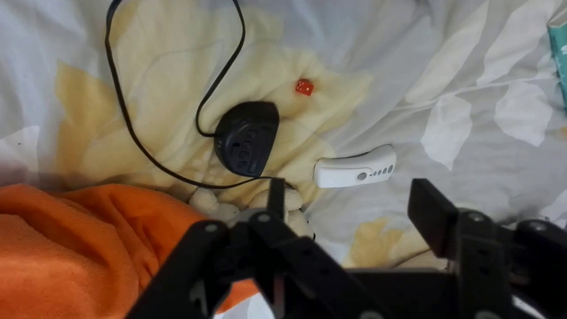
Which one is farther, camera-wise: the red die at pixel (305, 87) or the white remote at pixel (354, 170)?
the white remote
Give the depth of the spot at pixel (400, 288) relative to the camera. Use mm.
88mm
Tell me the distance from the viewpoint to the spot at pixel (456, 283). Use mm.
83mm
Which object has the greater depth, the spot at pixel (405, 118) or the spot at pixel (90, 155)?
the spot at pixel (405, 118)
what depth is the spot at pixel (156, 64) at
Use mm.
336mm
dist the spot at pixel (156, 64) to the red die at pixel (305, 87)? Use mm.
171mm
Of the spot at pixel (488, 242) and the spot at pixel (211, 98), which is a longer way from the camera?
the spot at pixel (211, 98)
